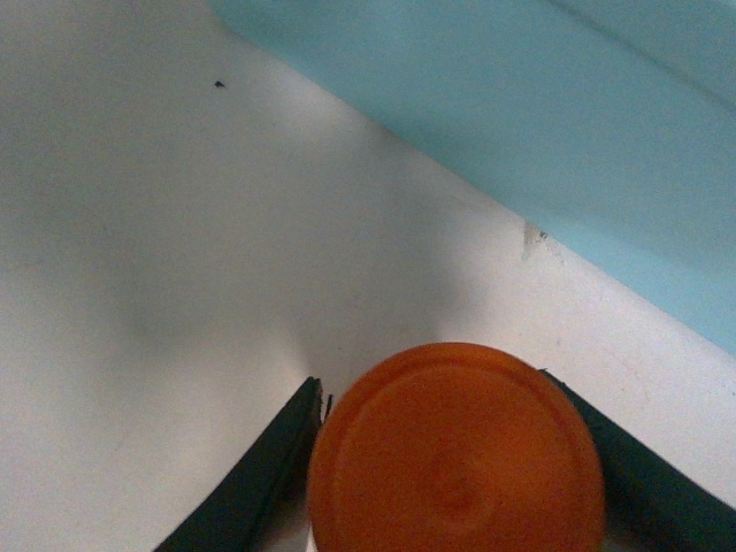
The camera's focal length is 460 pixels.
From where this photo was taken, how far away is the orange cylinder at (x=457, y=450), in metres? Looking through the camera, the orange cylinder at (x=457, y=450) is about 0.07 m away.
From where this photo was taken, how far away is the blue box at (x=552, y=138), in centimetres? Seen from the camera, the blue box at (x=552, y=138) lies at a depth of 11 cm.
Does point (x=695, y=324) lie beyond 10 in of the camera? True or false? false
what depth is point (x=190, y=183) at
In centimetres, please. Looking through the camera, point (x=190, y=183) is about 15 cm away.
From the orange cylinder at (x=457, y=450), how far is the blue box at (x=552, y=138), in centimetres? The segment joining the orange cylinder at (x=457, y=450) and the blue box at (x=552, y=138) has a length of 8 cm.
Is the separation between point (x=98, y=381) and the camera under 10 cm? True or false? false
